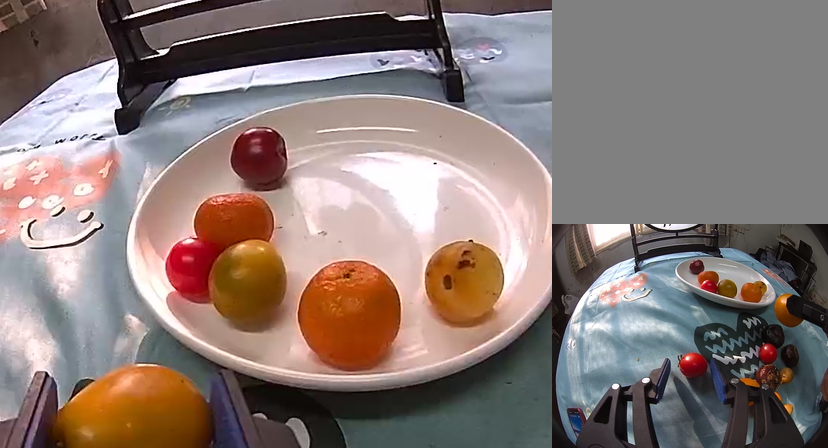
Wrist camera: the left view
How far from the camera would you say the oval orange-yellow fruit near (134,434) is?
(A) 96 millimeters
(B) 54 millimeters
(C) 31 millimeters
(A)
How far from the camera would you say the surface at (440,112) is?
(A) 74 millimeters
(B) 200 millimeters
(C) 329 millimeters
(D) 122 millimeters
(C)
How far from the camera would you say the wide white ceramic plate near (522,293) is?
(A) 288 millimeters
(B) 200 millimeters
(B)
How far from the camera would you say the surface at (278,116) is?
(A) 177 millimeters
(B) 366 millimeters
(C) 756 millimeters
(B)
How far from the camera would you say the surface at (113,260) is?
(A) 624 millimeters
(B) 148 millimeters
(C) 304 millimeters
(C)
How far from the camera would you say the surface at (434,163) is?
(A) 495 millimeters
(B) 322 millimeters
(B)
